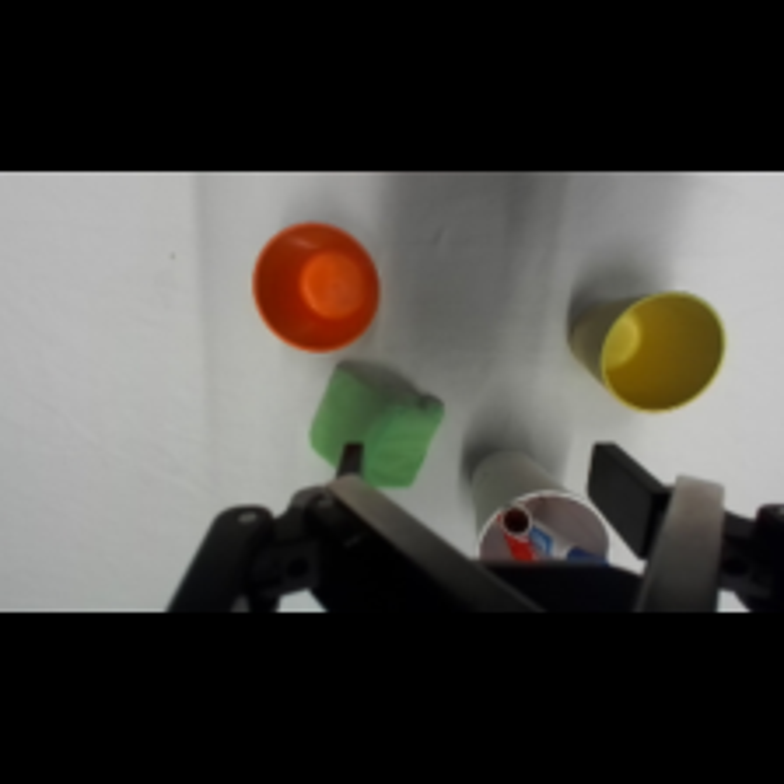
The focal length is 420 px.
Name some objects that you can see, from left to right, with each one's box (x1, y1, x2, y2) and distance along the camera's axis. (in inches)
- orange cup: [252, 224, 382, 354], 13.4 in
- green sponge: [312, 364, 444, 486], 13.0 in
- red marker: [500, 508, 536, 564], 10.8 in
- yellow cup: [570, 294, 724, 413], 12.9 in

